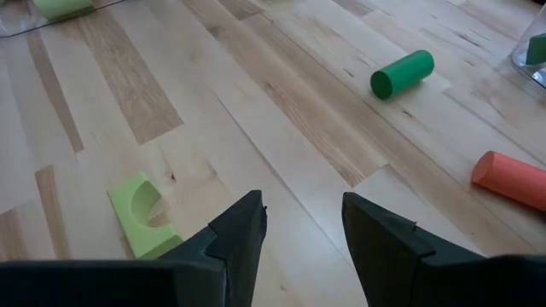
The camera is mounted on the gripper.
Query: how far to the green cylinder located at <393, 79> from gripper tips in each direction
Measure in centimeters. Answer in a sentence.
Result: You'd move 10.0 cm to the right, 3.0 cm up and 17.8 cm forward.
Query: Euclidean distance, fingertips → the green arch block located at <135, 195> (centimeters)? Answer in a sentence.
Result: Distance is 14.7 cm.
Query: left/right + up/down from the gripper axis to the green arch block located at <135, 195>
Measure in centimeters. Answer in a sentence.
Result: Aligning the claw with the green arch block located at <135, 195> in the end effector's frame takes 11.5 cm to the left and 4.3 cm down.
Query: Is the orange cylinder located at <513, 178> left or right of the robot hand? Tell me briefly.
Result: Right!
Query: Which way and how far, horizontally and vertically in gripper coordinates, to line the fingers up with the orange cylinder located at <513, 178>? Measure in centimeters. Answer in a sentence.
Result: To line the gripper up with the orange cylinder located at <513, 178> in its own frame, it should move 16.9 cm to the right and 3.5 cm down.
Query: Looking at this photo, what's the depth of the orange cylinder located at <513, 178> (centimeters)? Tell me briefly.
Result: 21.0 cm, roughly.
